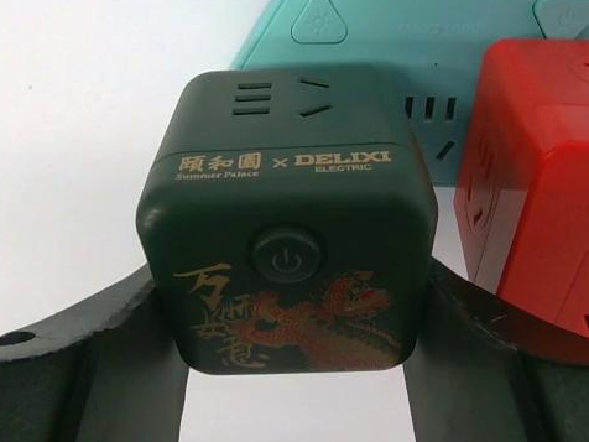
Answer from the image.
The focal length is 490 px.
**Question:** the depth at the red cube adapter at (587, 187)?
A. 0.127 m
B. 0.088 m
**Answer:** B. 0.088 m

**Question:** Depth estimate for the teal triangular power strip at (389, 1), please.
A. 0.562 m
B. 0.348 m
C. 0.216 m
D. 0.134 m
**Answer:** D. 0.134 m

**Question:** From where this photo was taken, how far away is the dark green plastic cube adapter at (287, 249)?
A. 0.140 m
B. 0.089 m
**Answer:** B. 0.089 m

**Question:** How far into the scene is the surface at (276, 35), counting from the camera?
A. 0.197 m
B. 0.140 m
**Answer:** B. 0.140 m

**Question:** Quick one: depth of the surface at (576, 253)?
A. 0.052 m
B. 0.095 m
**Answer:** B. 0.095 m

